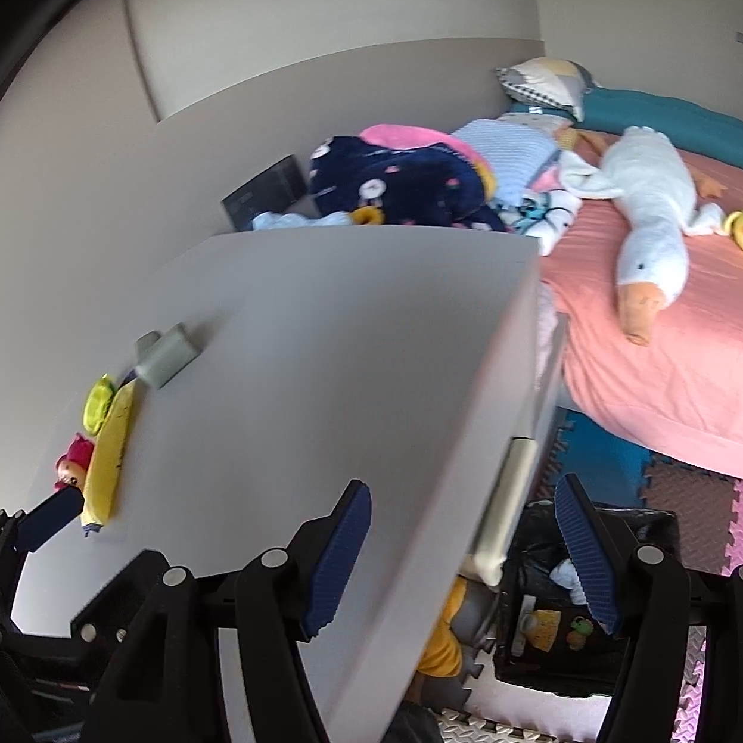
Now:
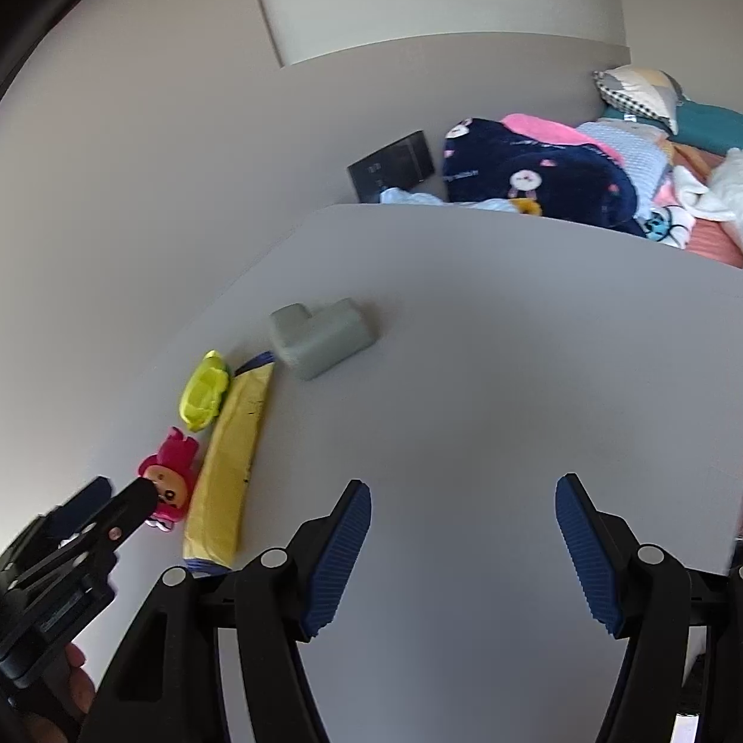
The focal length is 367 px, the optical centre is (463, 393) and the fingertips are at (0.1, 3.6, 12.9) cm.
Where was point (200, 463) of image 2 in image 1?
[96, 460]
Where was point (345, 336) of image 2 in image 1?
[173, 353]
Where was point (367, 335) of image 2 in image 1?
[191, 350]
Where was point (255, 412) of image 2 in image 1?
[123, 415]
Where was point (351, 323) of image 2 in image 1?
[177, 342]
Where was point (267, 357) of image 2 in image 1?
[133, 374]
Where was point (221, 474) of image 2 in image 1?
[99, 461]
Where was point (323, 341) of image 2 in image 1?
[159, 359]
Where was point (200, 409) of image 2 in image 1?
[95, 418]
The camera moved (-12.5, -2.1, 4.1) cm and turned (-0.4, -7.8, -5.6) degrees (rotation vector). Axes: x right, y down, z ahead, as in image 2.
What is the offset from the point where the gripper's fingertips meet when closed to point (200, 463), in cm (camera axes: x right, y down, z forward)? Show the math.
Match in image 1: (96, 460)
Lens distortion: large, but it has little effect on this depth
With the camera's turn undone = (96, 460) rotated by (0.4, 7.8, 5.6) degrees = (181, 420)
Shift in y = 420 - 463 = -43 px
Pixels from centre = 420 - 393 = 27 px
Depth = (focal length * move down - pixels from centre * move ahead) / shift = (367 * (-2.1) - 27 * 4.1) / (-43) = (-770.7 - 110.7) / (-43) = -881.4 / (-43) = 20.5 cm
Right of the camera ≈ -18.5 cm
Down from the camera ≈ 5.0 cm
Offset = (right, down, depth) - fingertips = (-18.5, 5.0, 20.5) - (0.1, 3.6, 12.9) = (-18.6, 1.4, 7.6) cm
Between the fingers? no
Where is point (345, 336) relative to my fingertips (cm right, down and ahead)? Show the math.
Match in image 1: (173, 353)
Lens distortion: too large to triangulate
Depth by eye ≈ 21.6 cm
Right of the camera ≈ -7.3 cm
Down from the camera ≈ -3.5 cm
Offset = (right, down, depth) - fingertips = (-7.3, -3.5, 21.6) - (0.1, 3.6, 12.9) = (-7.4, -7.1, 8.7) cm
Between the fingers? no
